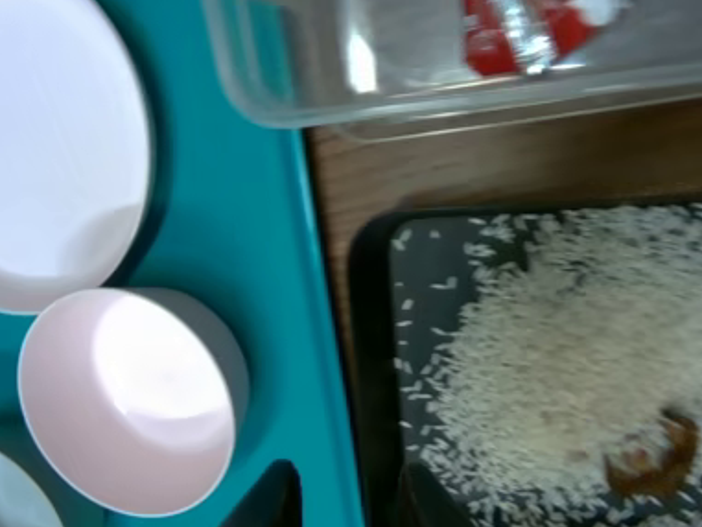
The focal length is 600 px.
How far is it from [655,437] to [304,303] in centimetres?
17.0

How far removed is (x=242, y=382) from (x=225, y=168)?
0.107m

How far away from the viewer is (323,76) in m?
0.268

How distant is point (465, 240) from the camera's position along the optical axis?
0.273 m

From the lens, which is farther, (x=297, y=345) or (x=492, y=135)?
(x=297, y=345)

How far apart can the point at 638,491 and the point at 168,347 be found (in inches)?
9.26

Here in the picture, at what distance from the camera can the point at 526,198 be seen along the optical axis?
0.869ft

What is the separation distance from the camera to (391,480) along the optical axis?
30.2 centimetres

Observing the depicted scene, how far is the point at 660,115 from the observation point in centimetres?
24.3

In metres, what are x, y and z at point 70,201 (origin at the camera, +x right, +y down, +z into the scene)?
(-0.151, -0.033, 0.320)

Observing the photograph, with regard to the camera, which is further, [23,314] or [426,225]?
[23,314]

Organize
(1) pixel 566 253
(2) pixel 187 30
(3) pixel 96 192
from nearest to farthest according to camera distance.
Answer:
(1) pixel 566 253 → (2) pixel 187 30 → (3) pixel 96 192

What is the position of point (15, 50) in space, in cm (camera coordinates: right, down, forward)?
(-17.4, -11.0, 30.9)

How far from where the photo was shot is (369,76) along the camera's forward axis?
26.5cm

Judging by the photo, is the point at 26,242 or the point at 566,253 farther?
the point at 26,242

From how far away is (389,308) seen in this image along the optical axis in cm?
28.8

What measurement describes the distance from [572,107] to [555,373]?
0.117 metres

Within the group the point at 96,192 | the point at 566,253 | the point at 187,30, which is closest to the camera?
the point at 566,253

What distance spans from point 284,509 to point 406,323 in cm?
21.3

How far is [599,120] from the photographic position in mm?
250

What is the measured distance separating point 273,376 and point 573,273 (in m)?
0.158

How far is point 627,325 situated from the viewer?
0.260 metres

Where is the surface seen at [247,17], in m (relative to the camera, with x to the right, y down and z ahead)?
(-0.032, -0.076, 0.187)
